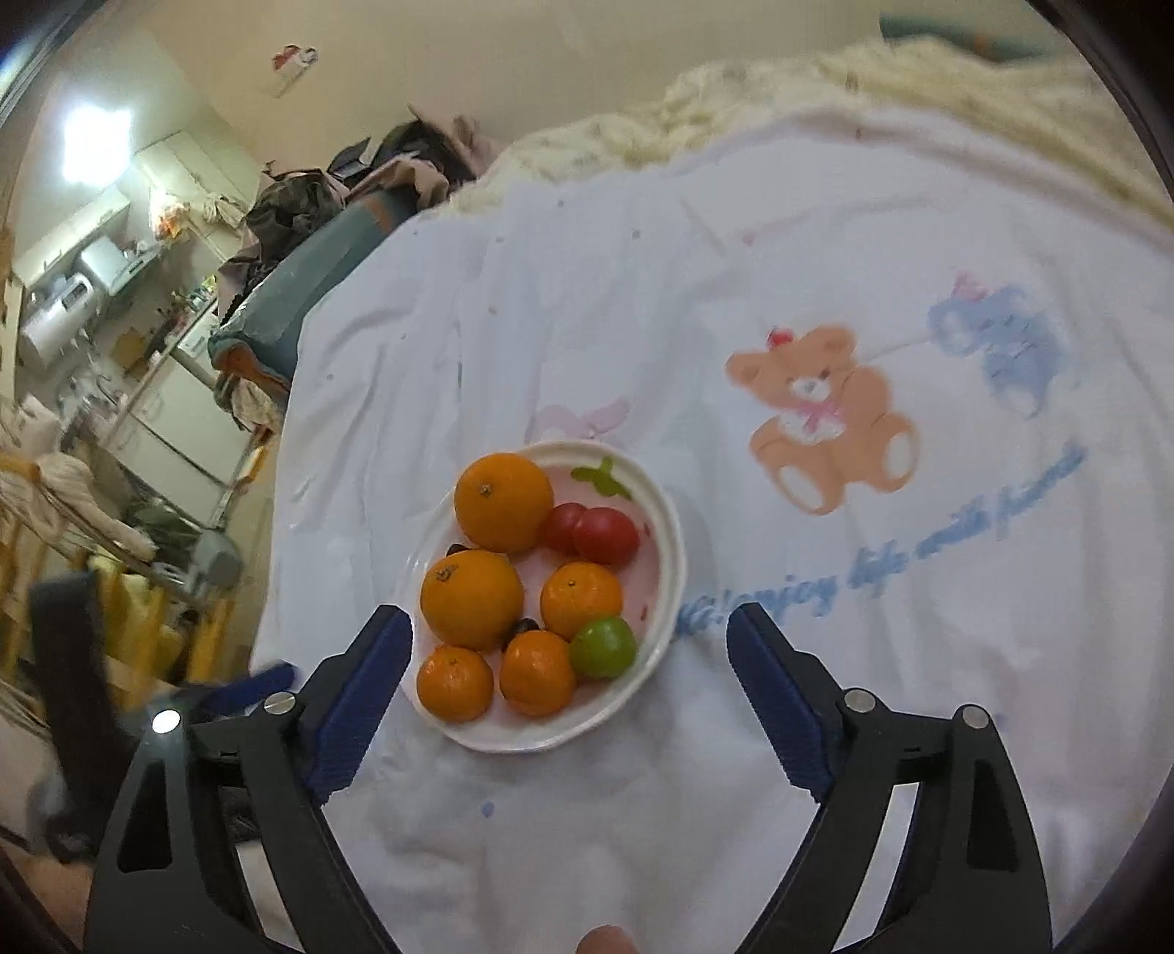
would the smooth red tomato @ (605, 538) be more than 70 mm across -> no
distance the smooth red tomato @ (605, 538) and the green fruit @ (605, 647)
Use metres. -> 0.062 m
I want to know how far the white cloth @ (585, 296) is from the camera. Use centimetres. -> 40.7 cm
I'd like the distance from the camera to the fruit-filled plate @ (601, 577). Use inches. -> 9.1 in
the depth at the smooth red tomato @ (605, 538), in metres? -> 0.240 m
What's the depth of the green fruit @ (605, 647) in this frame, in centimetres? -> 19.9 cm
